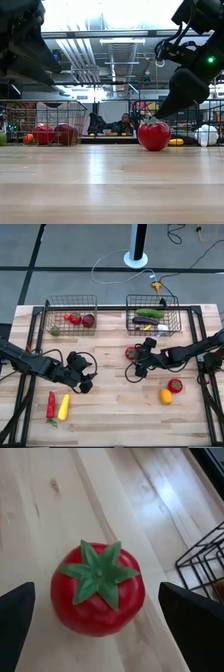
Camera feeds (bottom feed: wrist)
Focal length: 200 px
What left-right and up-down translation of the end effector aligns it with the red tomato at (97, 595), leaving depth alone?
Left: 0.002 metres / down: 0.009 metres.
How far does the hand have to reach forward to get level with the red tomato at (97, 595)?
0.013 metres.
